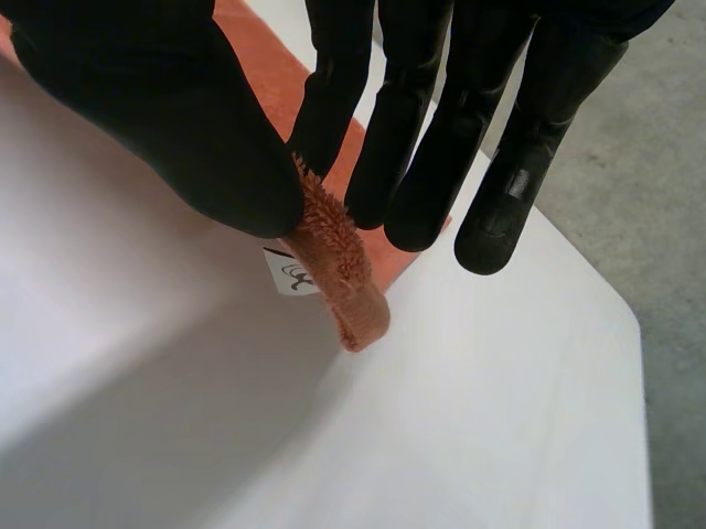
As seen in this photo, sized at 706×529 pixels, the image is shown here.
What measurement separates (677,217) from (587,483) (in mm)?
444

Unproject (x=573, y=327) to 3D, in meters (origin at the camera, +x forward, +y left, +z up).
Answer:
(0.502, -0.260, -0.078)

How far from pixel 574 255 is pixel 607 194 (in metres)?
0.10

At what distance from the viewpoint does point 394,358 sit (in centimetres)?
31.0

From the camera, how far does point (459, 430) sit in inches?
12.24

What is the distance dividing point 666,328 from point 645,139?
0.30 meters

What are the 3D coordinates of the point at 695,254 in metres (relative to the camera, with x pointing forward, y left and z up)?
(0.616, -0.496, 0.010)

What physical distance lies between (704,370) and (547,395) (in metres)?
0.47

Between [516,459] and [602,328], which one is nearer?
[516,459]

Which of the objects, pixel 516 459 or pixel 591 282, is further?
pixel 591 282

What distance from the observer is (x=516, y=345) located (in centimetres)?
40.4

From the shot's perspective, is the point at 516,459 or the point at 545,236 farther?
the point at 545,236

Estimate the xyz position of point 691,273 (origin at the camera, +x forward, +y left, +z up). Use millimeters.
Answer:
(629, -500, -19)

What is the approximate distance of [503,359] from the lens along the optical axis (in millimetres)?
380

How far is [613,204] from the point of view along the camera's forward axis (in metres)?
0.65

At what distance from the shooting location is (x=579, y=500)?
339 mm

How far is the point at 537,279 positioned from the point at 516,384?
0.620ft

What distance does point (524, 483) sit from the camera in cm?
31.7

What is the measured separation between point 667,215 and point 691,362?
245mm

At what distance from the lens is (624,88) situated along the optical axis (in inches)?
23.04

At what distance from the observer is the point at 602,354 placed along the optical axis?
1.679 ft
